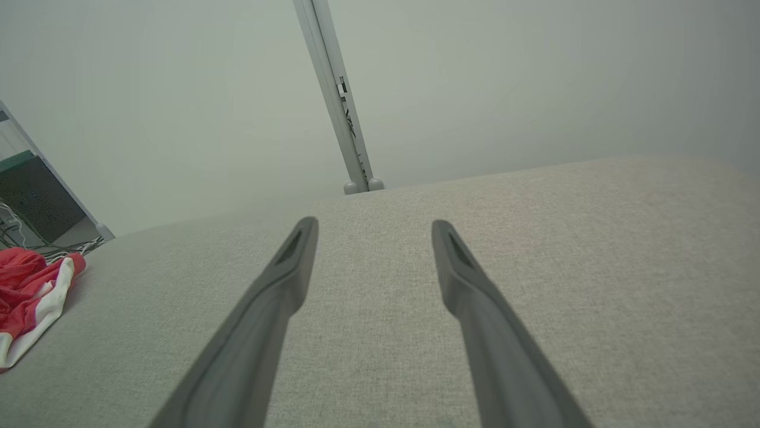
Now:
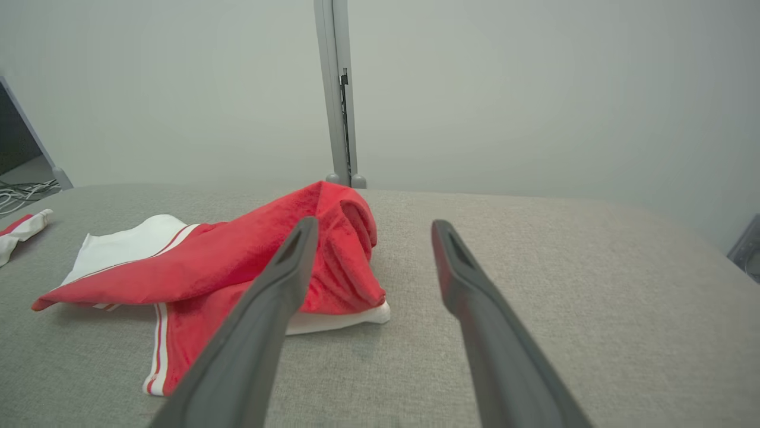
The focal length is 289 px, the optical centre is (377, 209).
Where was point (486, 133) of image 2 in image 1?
[494, 111]
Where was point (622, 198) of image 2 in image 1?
[655, 149]
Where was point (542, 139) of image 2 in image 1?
[555, 104]
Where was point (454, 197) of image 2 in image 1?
[469, 181]
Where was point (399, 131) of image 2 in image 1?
[406, 127]
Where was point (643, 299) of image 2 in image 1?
[692, 249]
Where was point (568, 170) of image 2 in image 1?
[590, 132]
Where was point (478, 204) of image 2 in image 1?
[496, 182]
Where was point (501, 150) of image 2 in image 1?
[513, 124]
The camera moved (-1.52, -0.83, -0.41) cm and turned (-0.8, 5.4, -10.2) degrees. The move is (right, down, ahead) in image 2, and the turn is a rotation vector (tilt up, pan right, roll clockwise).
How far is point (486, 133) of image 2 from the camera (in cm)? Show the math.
In image 1: (494, 111)
Lens distortion: small
With the camera's turn undone = (494, 111) rotated by (0.8, -5.4, 10.2) degrees = (479, 129)
Disparity in x = 479 - 486 = -7 px, too small to triangulate
Depth ~ 65.5 cm
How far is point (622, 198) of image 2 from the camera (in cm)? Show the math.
In image 1: (655, 149)
Lens distortion: too large to triangulate
Depth ~ 67.8 cm
